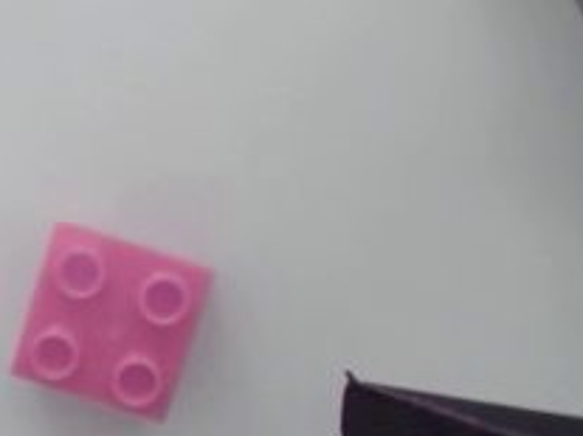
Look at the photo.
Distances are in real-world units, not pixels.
[INFO] distance from the spot at [212, 122] to the spot at [488, 102]: 3 in
[INFO] the spot at [488, 102] distance to camera: 6 in
[INFO] d(the spot at [575, 234], the spot at [274, 395]): 3 in
[INFO] the spot at [325, 195] distance to camera: 6 in
[INFO] lens-to-spot at [274, 395] distance: 5 in
[INFO] the spot at [212, 122] depth estimate: 5 in
